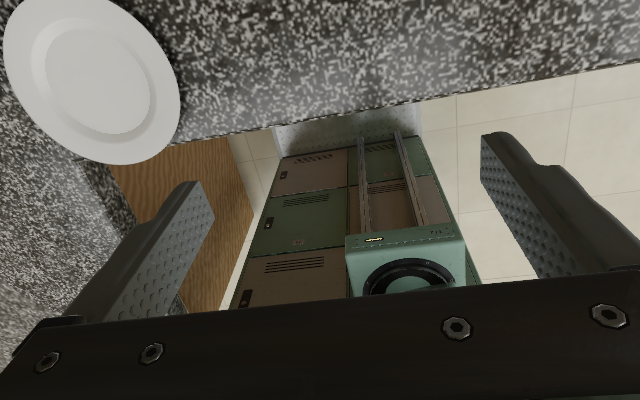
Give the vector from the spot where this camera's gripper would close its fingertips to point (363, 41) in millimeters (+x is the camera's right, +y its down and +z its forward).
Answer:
(59, -229, 414)

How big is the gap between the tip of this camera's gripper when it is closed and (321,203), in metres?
1.00

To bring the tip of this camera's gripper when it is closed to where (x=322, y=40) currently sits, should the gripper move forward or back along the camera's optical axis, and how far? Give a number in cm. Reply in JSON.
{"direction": "forward", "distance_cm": 41.7}

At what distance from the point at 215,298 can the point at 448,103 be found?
1183mm

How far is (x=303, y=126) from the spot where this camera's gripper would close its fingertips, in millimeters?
1344

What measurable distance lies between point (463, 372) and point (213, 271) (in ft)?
4.57

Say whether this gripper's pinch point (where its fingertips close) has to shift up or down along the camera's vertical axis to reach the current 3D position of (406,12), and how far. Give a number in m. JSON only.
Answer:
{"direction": "up", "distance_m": 0.261}

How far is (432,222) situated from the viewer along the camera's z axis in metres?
0.96

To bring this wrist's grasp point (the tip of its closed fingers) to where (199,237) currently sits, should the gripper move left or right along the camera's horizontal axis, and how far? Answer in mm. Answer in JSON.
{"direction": "left", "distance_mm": 54}

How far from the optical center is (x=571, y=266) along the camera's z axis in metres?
0.08

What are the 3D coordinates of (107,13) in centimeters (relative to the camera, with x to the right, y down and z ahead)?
(-31.1, -27.3, 55.3)

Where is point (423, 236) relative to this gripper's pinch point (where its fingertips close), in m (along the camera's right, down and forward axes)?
(0.143, 0.061, 0.393)

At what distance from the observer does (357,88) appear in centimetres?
60.4

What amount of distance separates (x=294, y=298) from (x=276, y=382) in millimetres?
802

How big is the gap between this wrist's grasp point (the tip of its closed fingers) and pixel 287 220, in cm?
96.4

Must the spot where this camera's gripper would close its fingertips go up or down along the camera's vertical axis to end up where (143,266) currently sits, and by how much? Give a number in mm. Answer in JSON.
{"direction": "down", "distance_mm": 28}

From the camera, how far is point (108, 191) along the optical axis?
0.78 meters

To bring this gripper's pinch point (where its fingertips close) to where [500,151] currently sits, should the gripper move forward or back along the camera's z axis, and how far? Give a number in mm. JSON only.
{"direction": "back", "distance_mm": 28}

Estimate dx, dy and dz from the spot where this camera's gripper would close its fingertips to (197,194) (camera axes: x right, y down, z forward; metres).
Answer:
(-0.056, 0.006, 0.000)

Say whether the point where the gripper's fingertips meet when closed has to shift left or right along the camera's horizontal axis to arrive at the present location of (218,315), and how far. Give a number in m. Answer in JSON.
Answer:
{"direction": "left", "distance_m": 0.025}
